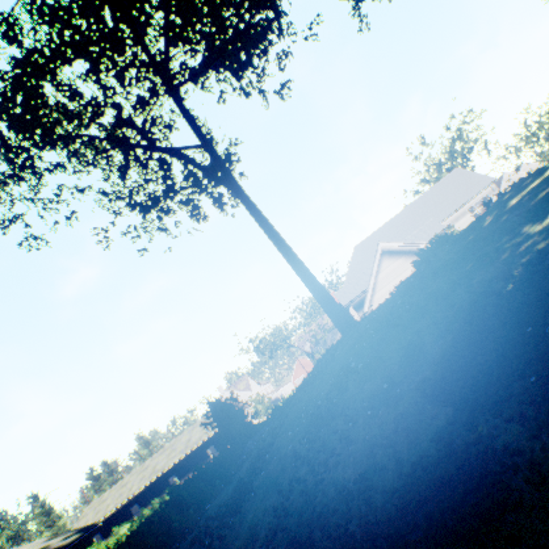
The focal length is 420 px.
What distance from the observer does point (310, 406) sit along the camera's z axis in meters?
9.88

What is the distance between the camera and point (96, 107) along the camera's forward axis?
70.7ft

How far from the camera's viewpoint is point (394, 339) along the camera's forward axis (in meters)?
7.87

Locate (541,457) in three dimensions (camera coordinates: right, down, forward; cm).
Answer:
(229, 157, 335)

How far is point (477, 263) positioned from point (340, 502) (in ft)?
15.0

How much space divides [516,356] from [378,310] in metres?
6.60

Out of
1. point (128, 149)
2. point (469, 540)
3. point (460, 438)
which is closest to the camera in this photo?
point (469, 540)

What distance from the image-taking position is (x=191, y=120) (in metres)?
17.9

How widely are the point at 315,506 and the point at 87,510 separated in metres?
54.7

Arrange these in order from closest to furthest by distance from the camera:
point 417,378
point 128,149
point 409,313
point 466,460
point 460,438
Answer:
point 466,460 < point 460,438 < point 417,378 < point 409,313 < point 128,149

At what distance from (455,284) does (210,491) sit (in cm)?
2018

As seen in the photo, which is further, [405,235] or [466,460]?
[405,235]

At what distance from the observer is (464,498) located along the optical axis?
12.1ft

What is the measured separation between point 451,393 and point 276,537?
3463mm

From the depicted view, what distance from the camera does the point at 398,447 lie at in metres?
5.20

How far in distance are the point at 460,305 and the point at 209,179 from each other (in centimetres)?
1632

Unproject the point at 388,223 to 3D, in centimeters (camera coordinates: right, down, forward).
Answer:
(1366, -595, 4880)

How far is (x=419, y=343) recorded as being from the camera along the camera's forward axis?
6788mm

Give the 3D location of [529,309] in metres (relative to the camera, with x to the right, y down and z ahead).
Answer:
(3.10, 0.42, 4.79)

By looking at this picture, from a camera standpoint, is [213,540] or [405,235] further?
[405,235]

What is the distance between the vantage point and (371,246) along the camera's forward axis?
156ft

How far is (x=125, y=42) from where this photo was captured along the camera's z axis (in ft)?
54.8

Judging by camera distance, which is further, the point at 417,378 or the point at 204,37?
the point at 204,37
